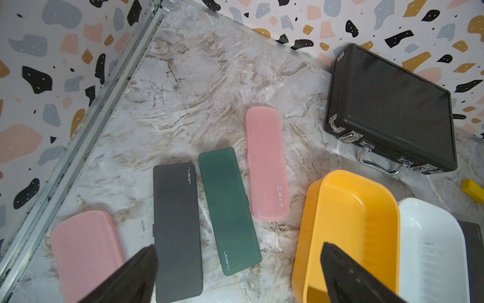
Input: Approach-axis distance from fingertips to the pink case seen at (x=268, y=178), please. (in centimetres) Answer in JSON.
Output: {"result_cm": 21.8}
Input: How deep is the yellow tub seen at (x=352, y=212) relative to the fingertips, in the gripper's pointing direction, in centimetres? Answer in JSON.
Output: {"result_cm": 21.1}
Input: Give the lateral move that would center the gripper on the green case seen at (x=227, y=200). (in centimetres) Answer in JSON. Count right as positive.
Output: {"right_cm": -2.0}
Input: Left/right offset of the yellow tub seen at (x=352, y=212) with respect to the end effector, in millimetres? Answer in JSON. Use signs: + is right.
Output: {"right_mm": 241}
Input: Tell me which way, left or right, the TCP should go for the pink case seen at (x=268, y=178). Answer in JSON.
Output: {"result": "right"}
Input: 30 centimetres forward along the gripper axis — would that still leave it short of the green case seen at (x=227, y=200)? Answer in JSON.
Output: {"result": false}
